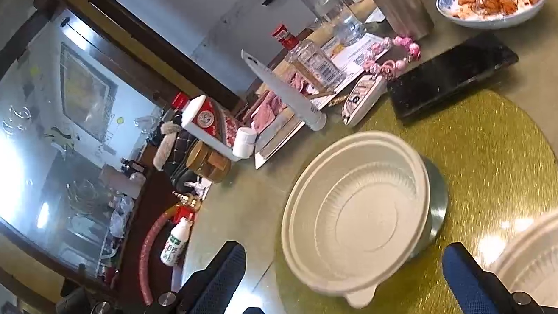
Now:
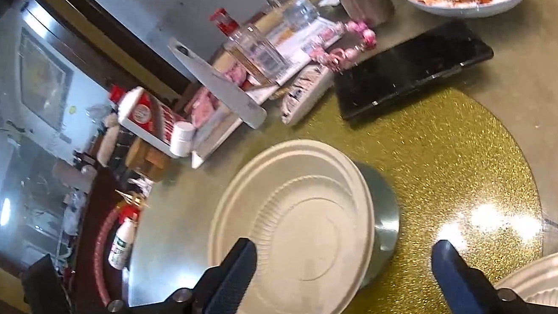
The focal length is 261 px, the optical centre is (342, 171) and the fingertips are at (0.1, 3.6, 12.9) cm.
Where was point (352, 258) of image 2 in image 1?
[408, 231]
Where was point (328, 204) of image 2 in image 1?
[389, 187]
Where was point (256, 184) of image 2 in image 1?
[325, 173]
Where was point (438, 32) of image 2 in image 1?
[472, 43]
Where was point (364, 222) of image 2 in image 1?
[422, 197]
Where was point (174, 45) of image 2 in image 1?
[246, 55]
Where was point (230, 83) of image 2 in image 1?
[295, 90]
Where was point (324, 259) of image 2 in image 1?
[383, 233]
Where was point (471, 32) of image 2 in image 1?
[499, 41]
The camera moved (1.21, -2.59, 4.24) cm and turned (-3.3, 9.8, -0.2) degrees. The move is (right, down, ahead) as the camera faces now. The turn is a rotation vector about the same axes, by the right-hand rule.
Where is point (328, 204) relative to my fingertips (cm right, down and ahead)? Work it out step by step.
Same point in image 1: (389, 187)
Lens distortion: small
Without the rotation = (389, 187) rotated by (3.3, -9.8, 0.2) degrees = (344, 172)
Shift in y = 172 − 204 = -32 px
Pixels from centre = 172 − 171 = 1 px
Depth = (focal length × move down − pixels from centre × move ahead) / shift = (261 × (-2.59) − 1 × 4.24) / (-32) = (-675.99 − 4.24) / (-32) = -680.23 / (-32) = 21.3 cm
Right of the camera = (x − centre x) × depth / focal length = (328 − 342) × 21.3 / 261 = -1.1 cm
Down from the camera = (y − centre y) × depth / focal length = (204 − 171) × 21.3 / 261 = 2.7 cm
Offset = (right, down, depth) − fingertips = (-1.1, 2.7, 21.3) − (0.1, 3.6, 12.9) = (-1.2, -0.9, 8.4) cm
Between the fingers? no
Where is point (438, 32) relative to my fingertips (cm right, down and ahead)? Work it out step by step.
Same point in image 1: (472, 43)
Lens distortion: too large to triangulate
Depth by eye ≈ 24.0 cm
Right of the camera ≈ 10.3 cm
Down from the camera ≈ -15.0 cm
Offset = (right, down, depth) − fingertips = (10.3, -15.0, 24.0) − (0.1, 3.6, 12.9) = (10.2, -18.6, 11.1) cm
Between the fingers? no
